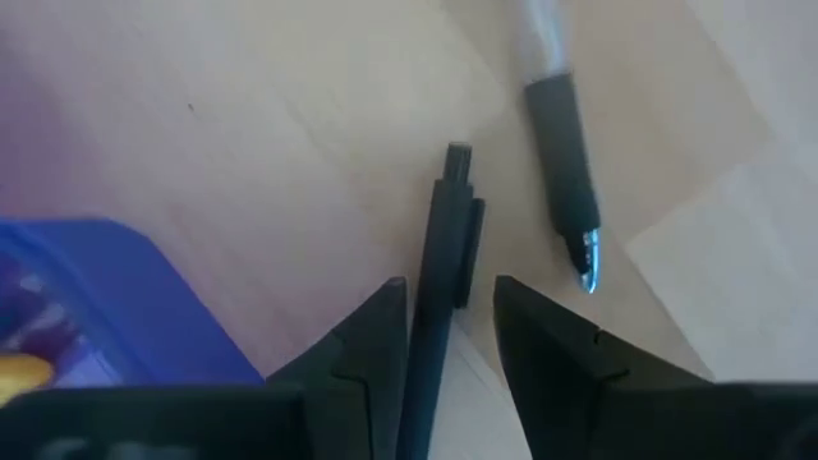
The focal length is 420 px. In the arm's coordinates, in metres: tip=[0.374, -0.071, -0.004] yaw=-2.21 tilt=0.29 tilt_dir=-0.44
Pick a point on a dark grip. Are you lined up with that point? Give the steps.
Dark grip: pixel (560, 152)
Going straight down, the gripper lands at: (448, 298)
Error right in the image ≈ 0.026 m
Error up in the image ≈ 0.037 m
Image right, in the arm's axes = (cos(yaw), sin(yaw)) = (cos(-2.21), sin(-2.21)) = (-0.597, -0.803)
Image up, in the arm's axes = (-sin(yaw), cos(yaw)) = (0.803, -0.597)
Move = error right × image right + error up × image up = 0.026 × (-0.597, -0.803) + 0.037 × (0.803, -0.597) = (0.014, -0.043) m
New position = tip + move = (0.374, -0.071) + (0.014, -0.043) = (0.388, -0.114) m
Length of the move = √(0.014² + (-0.043)²) = 0.045 m
Lined up (within 0.02 m)? 0.045 ≥ 0.02, so no
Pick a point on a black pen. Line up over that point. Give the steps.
Black pen: pixel (440, 243)
Going straight down, the gripper lands at: (448, 298)
Error right in the image ≈ -0.002 m
Error up in the image ≈ 0.015 m
Image right, in the arm's axes = (cos(yaw), sin(yaw)) = (cos(-2.21), sin(-2.21)) = (-0.597, -0.803)
Image up, in the arm's axes = (-sin(yaw), cos(yaw)) = (0.803, -0.597)
Move = error right × image right + error up × image up = -0.002 × (-0.597, -0.803) + 0.015 × (0.803, -0.597) = (0.013, -0.007) m
New position = tip + move = (0.374, -0.071) + (0.013, -0.007) = (0.387, -0.078) m
Length of the move = √(0.013² + (-0.007)²) = 0.015 m
Lined up already (within 0.02 m)? 0.015 < 0.02, so yes
